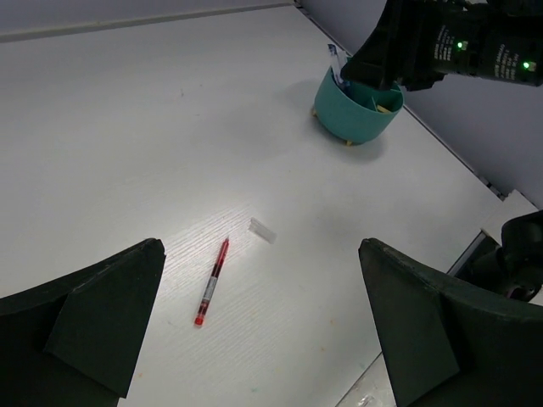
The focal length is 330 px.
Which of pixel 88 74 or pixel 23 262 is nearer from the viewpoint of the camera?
pixel 23 262

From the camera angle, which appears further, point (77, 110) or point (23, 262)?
point (77, 110)

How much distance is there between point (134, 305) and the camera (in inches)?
4.72

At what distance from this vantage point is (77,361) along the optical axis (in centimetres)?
8.6

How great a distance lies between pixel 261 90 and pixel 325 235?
314 mm

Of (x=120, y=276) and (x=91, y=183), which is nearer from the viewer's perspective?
(x=120, y=276)

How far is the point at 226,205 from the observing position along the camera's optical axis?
47.4cm

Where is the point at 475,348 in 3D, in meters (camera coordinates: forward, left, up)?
(0.066, -0.040, -0.028)

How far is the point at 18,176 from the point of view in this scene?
401 mm

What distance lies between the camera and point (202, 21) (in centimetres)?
69.1

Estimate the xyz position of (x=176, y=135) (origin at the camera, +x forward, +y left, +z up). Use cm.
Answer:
(51.2, 15.1, 11.3)

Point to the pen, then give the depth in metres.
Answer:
(209, 288), 0.400 metres

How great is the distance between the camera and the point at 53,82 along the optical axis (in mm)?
490

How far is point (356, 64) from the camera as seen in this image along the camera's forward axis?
0.388 m

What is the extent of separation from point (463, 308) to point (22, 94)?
23.05 inches

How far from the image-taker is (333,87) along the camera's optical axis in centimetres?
56.3

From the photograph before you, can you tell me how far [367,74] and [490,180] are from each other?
54.7 centimetres

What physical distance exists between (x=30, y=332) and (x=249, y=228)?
1.301 feet
